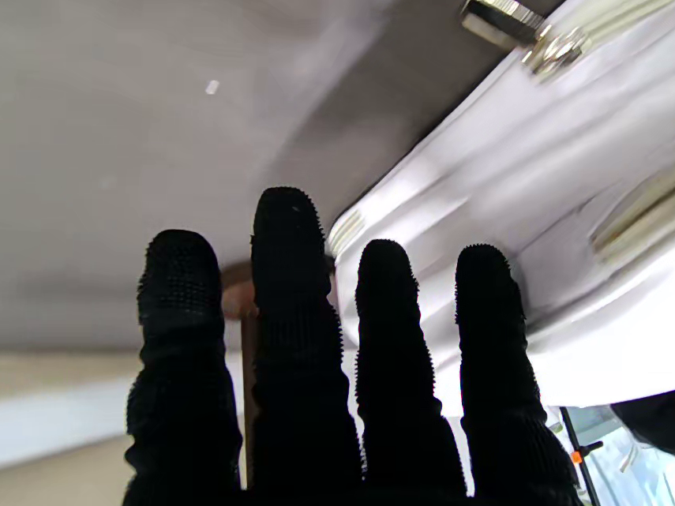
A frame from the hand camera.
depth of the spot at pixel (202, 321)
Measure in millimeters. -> Roughly 97 mm.
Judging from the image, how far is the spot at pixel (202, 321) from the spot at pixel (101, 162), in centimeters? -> Looks like 12 cm.
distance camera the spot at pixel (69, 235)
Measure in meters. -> Around 0.24 m.
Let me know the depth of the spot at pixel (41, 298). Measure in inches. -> I'd say 12 in.
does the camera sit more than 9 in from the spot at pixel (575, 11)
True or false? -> false
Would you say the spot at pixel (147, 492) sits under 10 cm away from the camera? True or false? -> true
